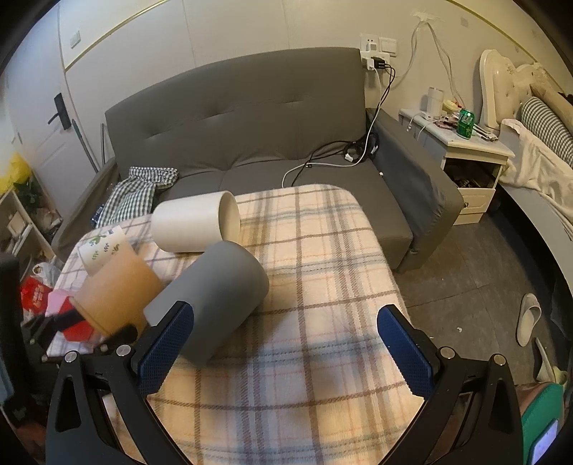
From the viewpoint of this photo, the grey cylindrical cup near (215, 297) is 15.6 cm away.
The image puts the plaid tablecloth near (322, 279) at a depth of 22.6 cm.
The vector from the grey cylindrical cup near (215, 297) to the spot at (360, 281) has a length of 14.4 cm.
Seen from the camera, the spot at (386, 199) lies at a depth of 62.4 cm.
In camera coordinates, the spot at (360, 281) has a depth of 21.9 cm.
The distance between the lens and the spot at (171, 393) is 15.1 cm.
